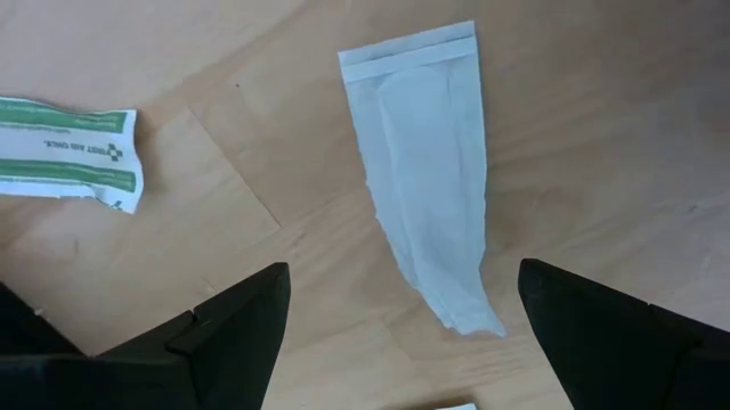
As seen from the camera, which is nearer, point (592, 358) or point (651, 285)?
point (592, 358)

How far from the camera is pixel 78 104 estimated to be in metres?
0.110

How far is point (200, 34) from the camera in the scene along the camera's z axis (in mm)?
98

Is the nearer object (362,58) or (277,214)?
(362,58)

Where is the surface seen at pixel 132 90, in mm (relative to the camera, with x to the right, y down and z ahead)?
(-68, -34, 106)

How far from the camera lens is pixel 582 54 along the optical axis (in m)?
0.090

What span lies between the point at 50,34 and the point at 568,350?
0.158m

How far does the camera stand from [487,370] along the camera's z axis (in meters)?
0.138

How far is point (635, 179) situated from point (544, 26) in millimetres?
50

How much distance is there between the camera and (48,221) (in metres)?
0.131

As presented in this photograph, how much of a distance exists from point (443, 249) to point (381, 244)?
0.064ft

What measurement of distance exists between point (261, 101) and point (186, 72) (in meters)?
0.022

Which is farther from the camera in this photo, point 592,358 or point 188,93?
point 188,93

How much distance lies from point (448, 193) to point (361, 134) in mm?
31

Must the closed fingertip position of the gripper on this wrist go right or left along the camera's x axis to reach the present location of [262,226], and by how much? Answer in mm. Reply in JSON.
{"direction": "left", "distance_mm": 45}

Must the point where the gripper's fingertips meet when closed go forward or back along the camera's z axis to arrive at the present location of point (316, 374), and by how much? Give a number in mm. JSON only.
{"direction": "forward", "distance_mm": 40}

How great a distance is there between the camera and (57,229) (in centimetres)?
13.2

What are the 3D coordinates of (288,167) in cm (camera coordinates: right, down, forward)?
(-2.4, -1.2, 11.2)

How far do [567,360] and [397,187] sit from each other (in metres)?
0.061

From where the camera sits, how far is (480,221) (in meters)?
0.111

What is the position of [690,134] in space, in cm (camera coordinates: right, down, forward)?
(8.4, -1.9, 9.5)

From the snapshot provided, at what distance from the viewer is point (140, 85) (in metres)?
0.106

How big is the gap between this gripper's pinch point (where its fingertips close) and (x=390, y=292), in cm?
2.0

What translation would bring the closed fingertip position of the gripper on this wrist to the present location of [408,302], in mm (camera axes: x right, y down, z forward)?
(4, 14, 19)

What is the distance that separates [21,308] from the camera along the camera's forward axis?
0.487ft
